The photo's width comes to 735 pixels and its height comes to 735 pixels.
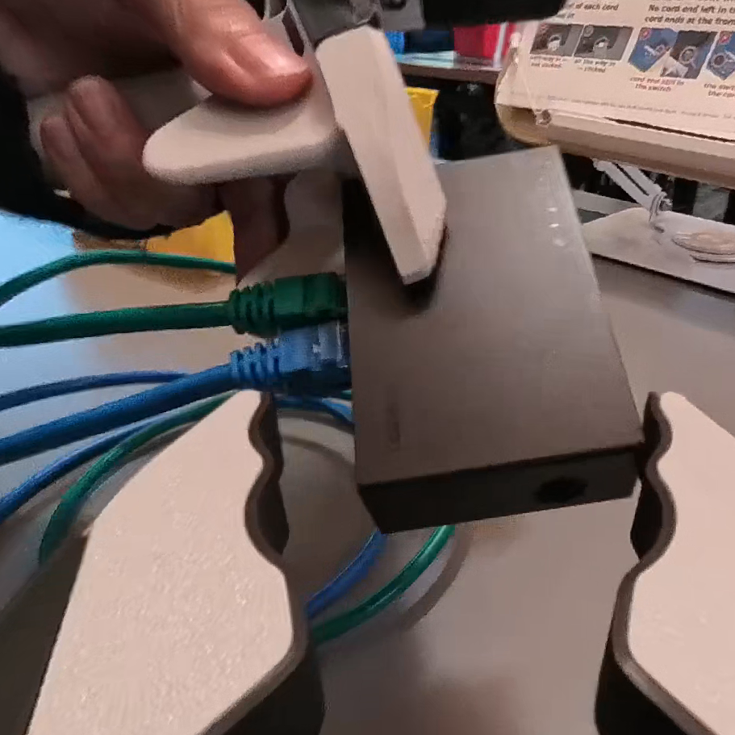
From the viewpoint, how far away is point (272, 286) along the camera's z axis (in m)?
0.160

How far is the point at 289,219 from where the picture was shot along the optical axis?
199 millimetres

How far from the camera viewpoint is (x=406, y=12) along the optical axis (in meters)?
0.242

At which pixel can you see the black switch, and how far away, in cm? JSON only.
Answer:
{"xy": [490, 370], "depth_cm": 12.2}

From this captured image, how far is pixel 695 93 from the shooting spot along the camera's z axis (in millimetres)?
419

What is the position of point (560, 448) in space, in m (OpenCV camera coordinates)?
(0.034, 0.015, 0.109)

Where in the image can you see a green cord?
[289, 303]

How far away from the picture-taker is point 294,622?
7.5 cm

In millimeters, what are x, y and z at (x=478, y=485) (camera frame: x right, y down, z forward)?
(21, 22, 114)

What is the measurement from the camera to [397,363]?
127mm

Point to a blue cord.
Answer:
(306,353)

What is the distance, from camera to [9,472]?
30.7 cm

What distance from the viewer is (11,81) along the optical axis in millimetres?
207

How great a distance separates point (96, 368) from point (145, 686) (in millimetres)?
347
